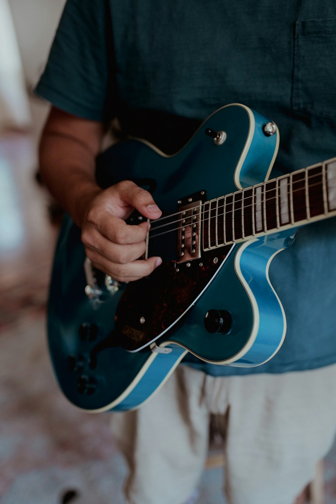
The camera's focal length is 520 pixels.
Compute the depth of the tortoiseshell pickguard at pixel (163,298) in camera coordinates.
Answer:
approx. 61 cm
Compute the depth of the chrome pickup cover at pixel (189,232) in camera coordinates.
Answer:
approx. 59 cm
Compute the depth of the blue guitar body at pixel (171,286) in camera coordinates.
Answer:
approx. 60 cm
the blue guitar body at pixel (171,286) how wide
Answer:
approx. 40 cm
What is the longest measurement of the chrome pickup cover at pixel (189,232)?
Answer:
approx. 7 cm
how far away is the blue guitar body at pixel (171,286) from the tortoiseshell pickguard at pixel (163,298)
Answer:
approx. 2 cm
